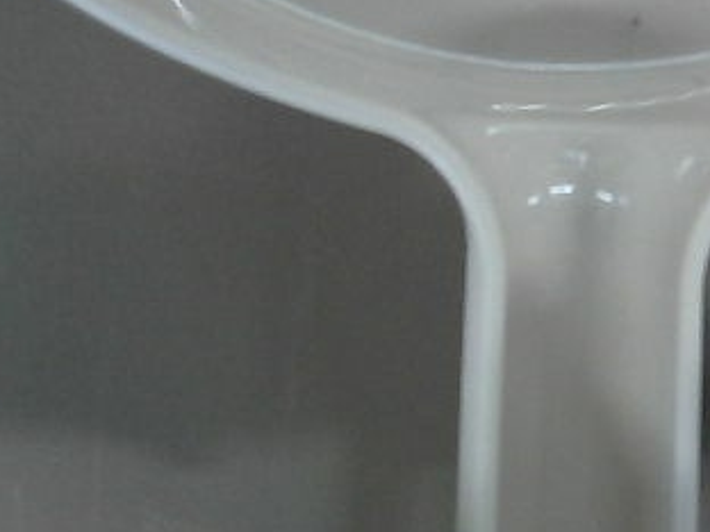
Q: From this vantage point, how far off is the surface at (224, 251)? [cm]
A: Approx. 20.6 cm.
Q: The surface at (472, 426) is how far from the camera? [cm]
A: Approx. 16.1 cm.
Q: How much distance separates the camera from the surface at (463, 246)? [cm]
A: Approx. 20.4 cm.
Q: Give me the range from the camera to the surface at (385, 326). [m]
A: Approx. 0.207 m.
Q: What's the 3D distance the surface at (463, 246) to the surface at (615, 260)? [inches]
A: Approx. 1.9 in.
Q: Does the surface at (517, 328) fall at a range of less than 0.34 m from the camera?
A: Yes.
